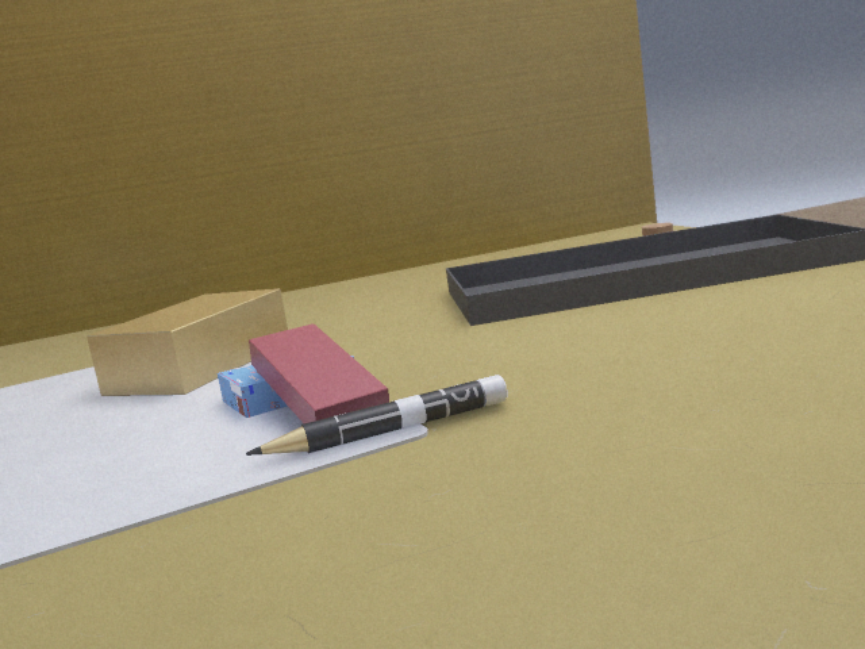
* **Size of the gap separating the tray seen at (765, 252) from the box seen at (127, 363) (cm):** 15.0
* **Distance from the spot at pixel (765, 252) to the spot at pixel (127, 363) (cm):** 51.1
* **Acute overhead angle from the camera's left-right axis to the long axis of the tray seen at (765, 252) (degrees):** 5
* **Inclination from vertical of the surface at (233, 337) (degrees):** 0
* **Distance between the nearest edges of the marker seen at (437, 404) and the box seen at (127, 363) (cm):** 18.6
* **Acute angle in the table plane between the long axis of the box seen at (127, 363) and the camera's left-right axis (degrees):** 66
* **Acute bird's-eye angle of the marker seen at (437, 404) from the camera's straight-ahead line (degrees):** 71
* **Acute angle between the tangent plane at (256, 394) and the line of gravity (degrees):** 0
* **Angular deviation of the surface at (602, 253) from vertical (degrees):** 0
